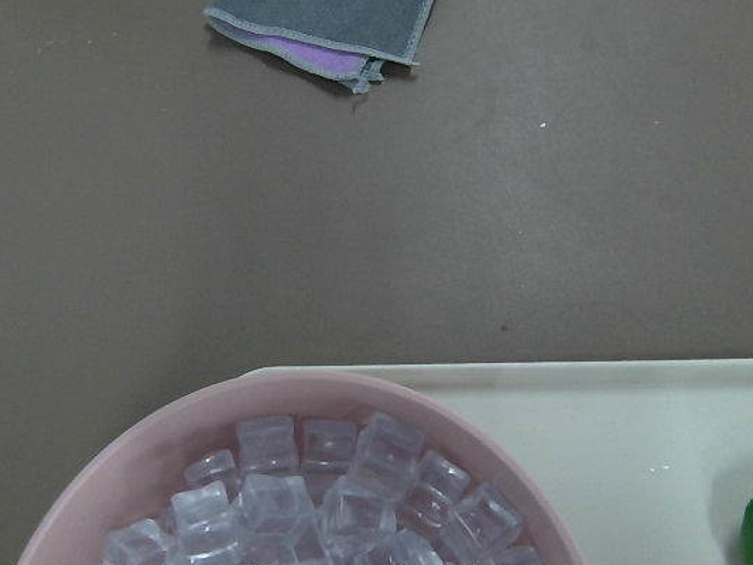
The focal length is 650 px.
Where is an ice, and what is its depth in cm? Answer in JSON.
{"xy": [269, 449], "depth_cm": 25.6}
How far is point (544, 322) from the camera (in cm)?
33.5
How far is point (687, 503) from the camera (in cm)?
30.0
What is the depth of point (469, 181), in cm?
36.5
